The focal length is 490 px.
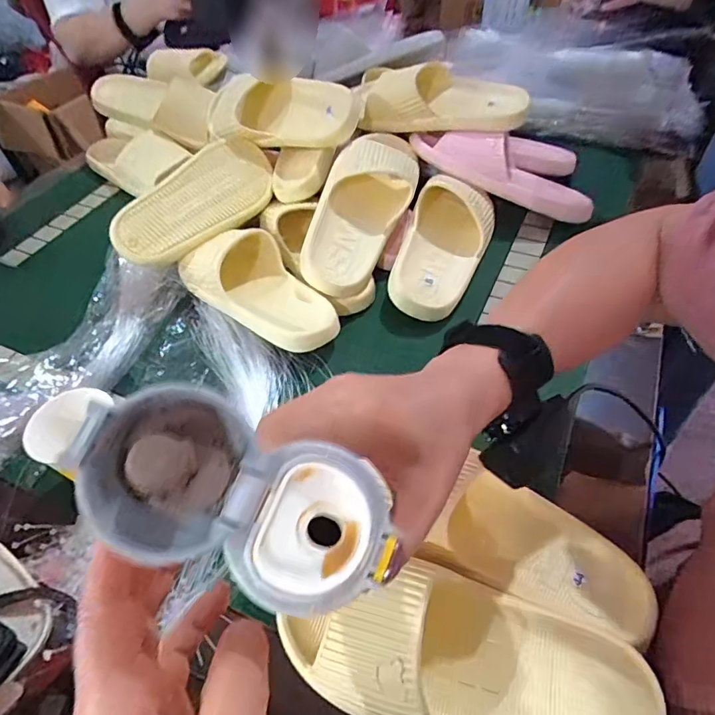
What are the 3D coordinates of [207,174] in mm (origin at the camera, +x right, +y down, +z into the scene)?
(-192, -235, 625)

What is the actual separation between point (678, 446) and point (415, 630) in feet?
3.739

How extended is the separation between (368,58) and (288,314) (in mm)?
496

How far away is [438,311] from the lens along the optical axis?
0.550m

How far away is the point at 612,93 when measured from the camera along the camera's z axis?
28.64 inches

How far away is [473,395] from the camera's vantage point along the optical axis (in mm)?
276

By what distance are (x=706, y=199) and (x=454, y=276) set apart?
28.8 cm

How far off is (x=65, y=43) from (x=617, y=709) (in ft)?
4.805

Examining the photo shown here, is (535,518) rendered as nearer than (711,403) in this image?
Yes

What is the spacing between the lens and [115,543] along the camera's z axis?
15.5 cm

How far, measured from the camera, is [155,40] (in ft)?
3.488

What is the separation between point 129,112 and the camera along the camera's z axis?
78.5 cm

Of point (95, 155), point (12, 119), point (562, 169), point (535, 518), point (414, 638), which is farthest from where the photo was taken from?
point (12, 119)

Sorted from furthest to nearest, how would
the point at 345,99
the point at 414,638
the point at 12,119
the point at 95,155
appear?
1. the point at 12,119
2. the point at 95,155
3. the point at 345,99
4. the point at 414,638

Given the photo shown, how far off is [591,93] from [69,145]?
1999mm

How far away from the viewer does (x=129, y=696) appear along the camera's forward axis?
16.1 cm

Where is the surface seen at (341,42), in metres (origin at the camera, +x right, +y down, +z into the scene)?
(-0.029, -0.571, 0.883)

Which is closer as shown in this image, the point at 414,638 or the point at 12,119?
the point at 414,638

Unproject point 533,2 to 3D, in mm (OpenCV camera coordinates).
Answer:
(392, -789, 1084)

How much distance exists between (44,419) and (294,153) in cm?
46.5

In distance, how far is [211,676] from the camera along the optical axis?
0.170m

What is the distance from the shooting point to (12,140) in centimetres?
200.2

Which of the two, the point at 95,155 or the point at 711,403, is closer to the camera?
the point at 95,155
